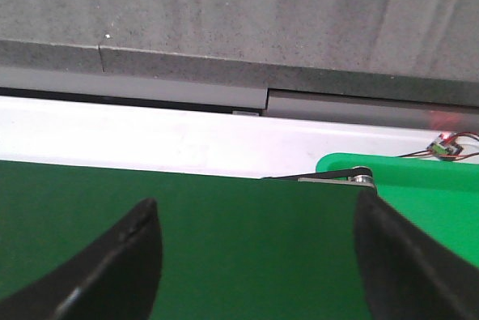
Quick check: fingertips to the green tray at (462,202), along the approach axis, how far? 12.6 inches
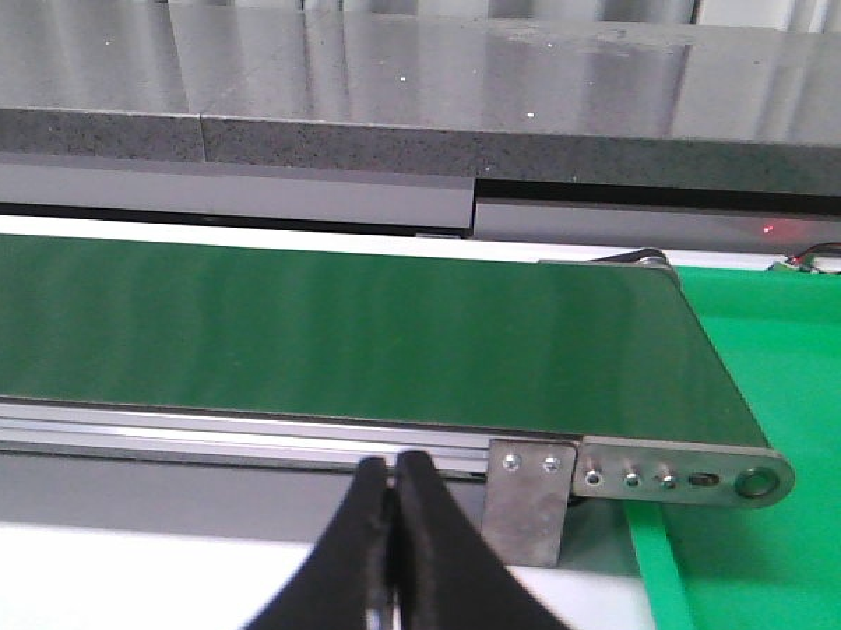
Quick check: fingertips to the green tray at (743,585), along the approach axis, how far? 5.4 inches
